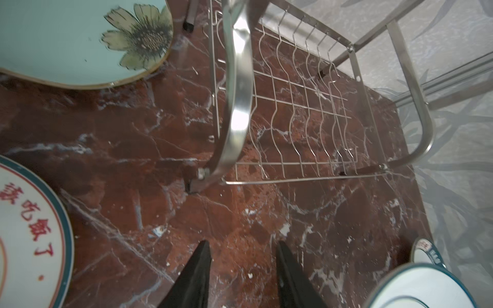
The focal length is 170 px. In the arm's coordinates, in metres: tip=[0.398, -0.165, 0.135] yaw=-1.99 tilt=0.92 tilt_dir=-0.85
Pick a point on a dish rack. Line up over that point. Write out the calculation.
Dish rack: at (285, 120)
Where the gripper would land: (190, 236)
Offset right in the picture ≈ 0.153 m
Offset up in the picture ≈ 0.179 m
Picture right, in the arm's axes = (cos(yaw), sin(yaw)) = (cos(-1.99), sin(-1.99)) = (-0.407, -0.913)
Picture up, in the arm's axes = (-sin(yaw), cos(yaw)) = (0.913, -0.407)
Move = offset right × picture right + offset up × picture up = 0.153 × (-0.407, -0.913) + 0.179 × (0.913, -0.407) = (0.101, -0.213) m
New position = tip + move = (0.398, -0.165) + (0.101, -0.213) = (0.499, -0.378) m
Distance to move = √(0.101² + (-0.213)²) = 0.236 m
Lined up already (within 0.02 m)? 0.236 ≥ 0.02, so no
